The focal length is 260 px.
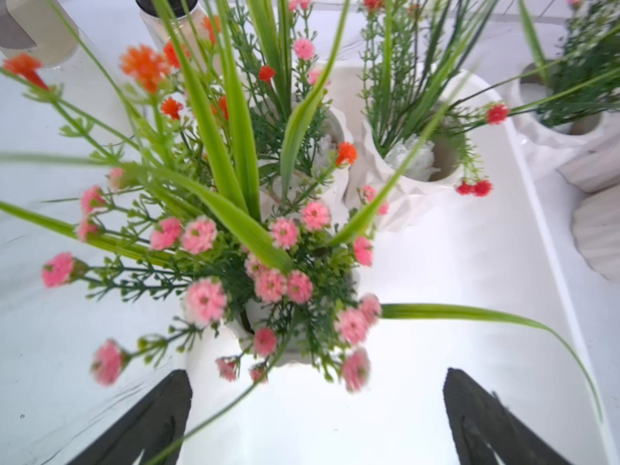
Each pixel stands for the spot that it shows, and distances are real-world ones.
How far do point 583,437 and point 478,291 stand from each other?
100 mm

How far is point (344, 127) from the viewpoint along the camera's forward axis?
174 millimetres

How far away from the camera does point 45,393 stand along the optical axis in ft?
0.629

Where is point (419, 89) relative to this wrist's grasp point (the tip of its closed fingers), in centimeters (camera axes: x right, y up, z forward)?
(6.3, 12.8, 5.6)

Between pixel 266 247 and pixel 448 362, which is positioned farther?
pixel 448 362

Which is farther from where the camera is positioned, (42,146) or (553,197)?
(553,197)

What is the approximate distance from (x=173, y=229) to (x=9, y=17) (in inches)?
7.70

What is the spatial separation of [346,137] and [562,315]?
0.177 meters

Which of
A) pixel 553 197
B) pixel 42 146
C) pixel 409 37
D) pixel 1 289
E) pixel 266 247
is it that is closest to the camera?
pixel 266 247

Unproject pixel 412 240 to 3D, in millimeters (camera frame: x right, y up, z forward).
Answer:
(95, -7, 240)

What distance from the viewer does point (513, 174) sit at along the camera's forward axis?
0.198 meters

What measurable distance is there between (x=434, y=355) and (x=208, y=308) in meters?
0.215

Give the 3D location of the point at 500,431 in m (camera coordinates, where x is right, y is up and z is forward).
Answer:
(0.049, -0.048, 0.066)

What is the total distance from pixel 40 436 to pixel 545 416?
0.354 meters

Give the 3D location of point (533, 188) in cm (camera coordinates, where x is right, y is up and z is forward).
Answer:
(16.1, 2.9, 18.8)

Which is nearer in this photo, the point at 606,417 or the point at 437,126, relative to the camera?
the point at 437,126

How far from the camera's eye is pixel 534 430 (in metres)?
0.187

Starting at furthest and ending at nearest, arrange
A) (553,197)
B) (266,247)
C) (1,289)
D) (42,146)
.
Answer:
(553,197)
(42,146)
(1,289)
(266,247)

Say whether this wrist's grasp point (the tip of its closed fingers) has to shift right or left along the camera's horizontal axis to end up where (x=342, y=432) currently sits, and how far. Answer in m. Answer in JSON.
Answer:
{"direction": "right", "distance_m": 0.024}

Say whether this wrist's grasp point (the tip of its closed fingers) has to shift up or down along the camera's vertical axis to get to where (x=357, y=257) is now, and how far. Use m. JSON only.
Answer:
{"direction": "up", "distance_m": 0.043}

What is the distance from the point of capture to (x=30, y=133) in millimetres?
244

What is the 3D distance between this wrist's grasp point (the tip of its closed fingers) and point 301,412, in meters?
0.130

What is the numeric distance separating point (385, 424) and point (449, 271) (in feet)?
0.428

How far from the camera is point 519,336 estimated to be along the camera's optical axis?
19.7cm

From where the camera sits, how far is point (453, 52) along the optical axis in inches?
4.97

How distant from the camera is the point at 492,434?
68 mm

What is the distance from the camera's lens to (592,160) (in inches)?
10.03
